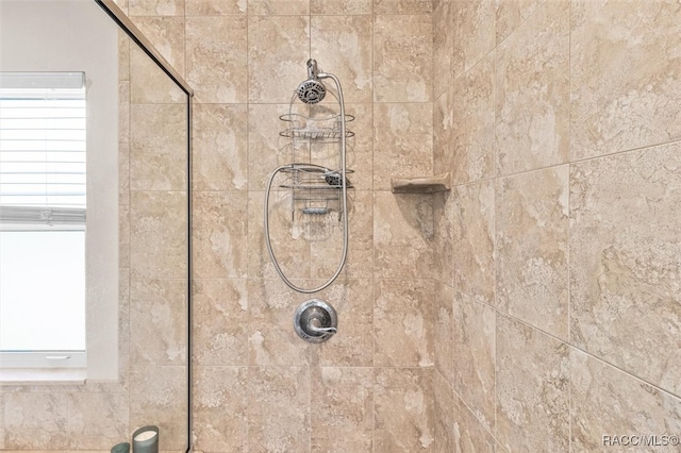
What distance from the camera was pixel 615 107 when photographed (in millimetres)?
617

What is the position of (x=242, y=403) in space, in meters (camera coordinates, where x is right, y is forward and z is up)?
(-0.41, 1.55, -0.73)

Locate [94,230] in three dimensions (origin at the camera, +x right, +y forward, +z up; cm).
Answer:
(-63, 96, -1)

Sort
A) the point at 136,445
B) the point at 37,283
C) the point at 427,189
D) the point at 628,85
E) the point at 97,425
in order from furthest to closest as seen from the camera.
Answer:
the point at 427,189
the point at 136,445
the point at 97,425
the point at 37,283
the point at 628,85

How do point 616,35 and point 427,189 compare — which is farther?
point 427,189

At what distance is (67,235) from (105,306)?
0.75 ft

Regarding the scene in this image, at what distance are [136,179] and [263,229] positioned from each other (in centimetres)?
53

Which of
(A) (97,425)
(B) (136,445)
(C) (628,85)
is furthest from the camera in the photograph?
(B) (136,445)

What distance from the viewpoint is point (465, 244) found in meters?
1.25

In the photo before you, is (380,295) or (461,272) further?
(380,295)

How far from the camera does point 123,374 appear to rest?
110cm

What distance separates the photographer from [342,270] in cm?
157

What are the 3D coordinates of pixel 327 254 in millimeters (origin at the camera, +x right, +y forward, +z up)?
(-55, 1565, -117)

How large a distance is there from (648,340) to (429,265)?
103 cm

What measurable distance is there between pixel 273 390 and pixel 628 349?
4.27ft

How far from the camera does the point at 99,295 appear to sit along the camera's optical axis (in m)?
0.98

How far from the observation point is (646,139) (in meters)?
0.56

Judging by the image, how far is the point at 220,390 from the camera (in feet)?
5.10

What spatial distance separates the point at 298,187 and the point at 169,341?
76cm

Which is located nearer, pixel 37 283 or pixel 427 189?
pixel 37 283

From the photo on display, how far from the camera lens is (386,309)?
157 cm

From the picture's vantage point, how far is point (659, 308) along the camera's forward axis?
537mm

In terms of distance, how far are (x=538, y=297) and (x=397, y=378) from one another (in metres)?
0.90
